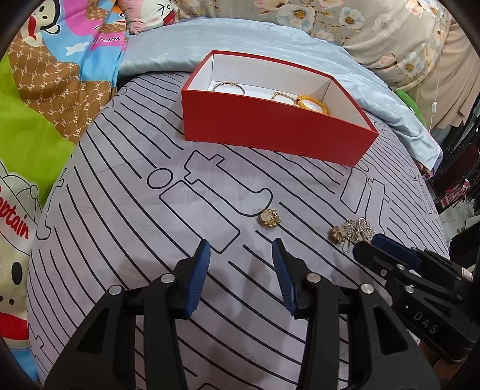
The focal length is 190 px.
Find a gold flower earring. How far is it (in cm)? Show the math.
Location: (269, 219)
Edges: (257, 218), (279, 218)
Span in the image = 279 - 257 = 22 px
Actual span ≈ 2.0 cm
Depth = focal length · actual span / span in the image = 190 · 2.0 / 22 = 17.3 cm
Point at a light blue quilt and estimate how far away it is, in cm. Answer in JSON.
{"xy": [240, 38], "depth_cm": 42.9}
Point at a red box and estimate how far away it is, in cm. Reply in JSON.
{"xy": [269, 135], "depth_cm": 19.0}
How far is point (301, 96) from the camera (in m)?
0.301
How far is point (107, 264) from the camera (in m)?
0.117
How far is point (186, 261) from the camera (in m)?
0.093
